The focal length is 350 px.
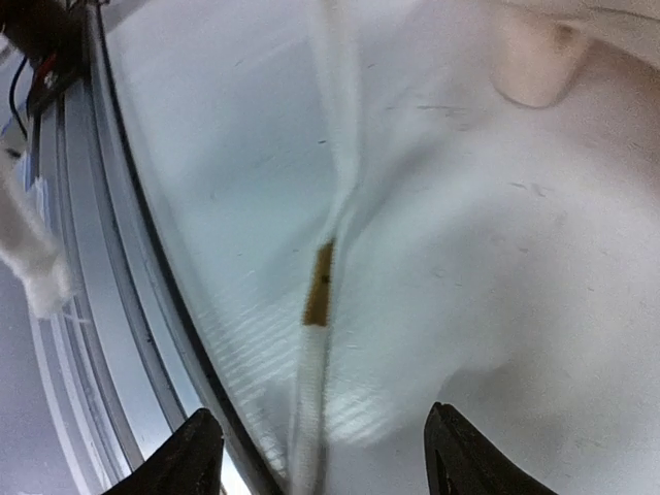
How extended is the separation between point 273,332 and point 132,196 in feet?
0.351

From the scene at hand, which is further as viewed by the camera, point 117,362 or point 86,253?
point 86,253

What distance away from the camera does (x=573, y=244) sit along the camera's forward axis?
116mm

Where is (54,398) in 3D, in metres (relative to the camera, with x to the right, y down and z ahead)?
(-0.135, 0.075, 0.131)

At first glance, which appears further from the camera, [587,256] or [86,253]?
[86,253]

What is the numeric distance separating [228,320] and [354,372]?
0.054 meters

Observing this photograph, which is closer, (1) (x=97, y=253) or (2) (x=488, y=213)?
(2) (x=488, y=213)

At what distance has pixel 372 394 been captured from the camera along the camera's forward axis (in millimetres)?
116

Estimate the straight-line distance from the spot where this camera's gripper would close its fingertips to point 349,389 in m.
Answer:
0.026

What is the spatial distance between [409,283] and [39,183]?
24.5 centimetres

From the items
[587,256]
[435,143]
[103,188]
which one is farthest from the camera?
[103,188]

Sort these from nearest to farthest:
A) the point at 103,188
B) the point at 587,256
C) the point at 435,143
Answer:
the point at 587,256, the point at 435,143, the point at 103,188

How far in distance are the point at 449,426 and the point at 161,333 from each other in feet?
0.373

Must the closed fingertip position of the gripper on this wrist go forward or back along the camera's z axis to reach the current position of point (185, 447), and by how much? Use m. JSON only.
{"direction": "back", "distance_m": 0.023}

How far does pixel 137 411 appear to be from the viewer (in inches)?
4.77

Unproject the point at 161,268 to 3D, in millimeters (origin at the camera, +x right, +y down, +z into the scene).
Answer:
(-73, 9, 150)

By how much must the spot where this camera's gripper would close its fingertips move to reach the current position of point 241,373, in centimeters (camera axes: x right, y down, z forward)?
(-3.2, -0.3, 3.4)

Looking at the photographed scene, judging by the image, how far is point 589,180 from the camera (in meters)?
0.123

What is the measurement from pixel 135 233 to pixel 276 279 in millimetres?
78

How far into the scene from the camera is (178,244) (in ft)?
0.506

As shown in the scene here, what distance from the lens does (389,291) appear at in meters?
0.128

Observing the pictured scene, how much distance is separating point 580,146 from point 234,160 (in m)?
0.165

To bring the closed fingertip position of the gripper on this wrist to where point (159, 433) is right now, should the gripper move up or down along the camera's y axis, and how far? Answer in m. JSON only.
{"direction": "down", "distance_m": 0.022}

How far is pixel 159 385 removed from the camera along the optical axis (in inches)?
4.90

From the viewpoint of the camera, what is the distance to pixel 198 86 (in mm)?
192

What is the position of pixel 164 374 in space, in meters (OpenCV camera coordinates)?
(-0.064, 0.051, 0.127)

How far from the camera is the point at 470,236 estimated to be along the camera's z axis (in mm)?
128
